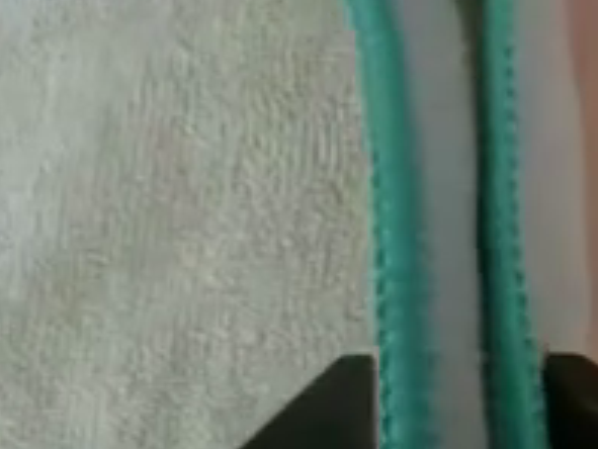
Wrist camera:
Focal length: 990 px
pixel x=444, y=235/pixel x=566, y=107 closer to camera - pixel x=444, y=235
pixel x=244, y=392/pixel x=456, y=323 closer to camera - pixel x=456, y=323
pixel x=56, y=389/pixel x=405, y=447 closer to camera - pixel x=405, y=447
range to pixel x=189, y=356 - 6.1 inches
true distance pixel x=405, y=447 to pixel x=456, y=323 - 0.6 inches
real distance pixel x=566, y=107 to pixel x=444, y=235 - 1.8 inches
